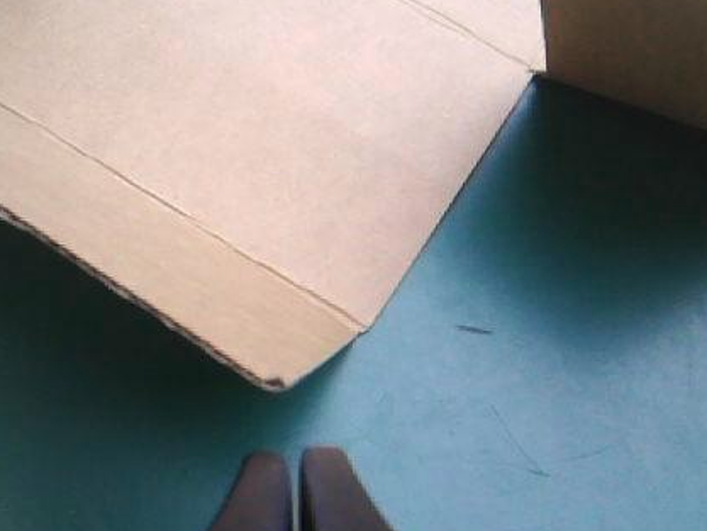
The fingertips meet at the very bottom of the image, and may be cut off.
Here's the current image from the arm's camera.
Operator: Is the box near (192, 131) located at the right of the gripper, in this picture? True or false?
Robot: False.
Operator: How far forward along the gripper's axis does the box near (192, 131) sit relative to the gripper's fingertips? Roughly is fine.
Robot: 16 cm.
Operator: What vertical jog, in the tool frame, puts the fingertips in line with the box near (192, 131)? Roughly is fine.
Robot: 3 cm up.
